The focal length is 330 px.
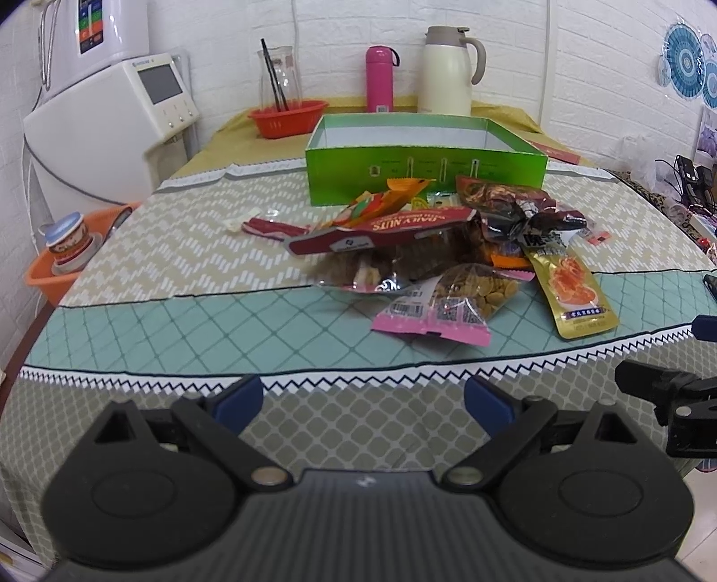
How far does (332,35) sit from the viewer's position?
2.042 ft

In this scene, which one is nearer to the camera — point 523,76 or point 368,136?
point 368,136

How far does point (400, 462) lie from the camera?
0.154 meters

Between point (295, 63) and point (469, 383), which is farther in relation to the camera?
point (295, 63)

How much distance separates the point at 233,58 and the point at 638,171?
3.940 feet

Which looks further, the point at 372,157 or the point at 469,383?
the point at 372,157

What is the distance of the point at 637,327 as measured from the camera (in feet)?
0.704

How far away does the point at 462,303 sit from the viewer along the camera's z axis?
19.3 centimetres

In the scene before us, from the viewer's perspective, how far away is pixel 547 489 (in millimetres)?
50

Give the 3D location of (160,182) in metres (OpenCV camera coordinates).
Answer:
(-0.492, -0.272, 0.640)

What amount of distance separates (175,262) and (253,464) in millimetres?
294

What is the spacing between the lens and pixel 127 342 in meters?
0.216

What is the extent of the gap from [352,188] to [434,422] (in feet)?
0.874

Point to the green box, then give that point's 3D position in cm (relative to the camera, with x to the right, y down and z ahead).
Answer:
(347, 176), at (-2.4, -13.1, 34.3)

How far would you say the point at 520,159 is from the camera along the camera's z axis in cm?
32.9

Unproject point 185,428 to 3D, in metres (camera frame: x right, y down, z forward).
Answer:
(-0.048, 0.034, 0.073)

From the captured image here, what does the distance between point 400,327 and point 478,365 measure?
0.185 ft

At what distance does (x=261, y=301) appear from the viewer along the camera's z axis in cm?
25.0
